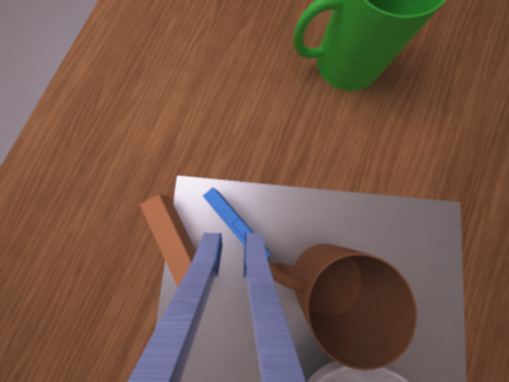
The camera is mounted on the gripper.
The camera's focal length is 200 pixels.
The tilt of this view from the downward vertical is 7°.
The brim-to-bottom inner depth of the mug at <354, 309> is 73 millimetres.
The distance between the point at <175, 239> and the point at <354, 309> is 198 millimetres.
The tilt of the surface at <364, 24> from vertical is 1°.
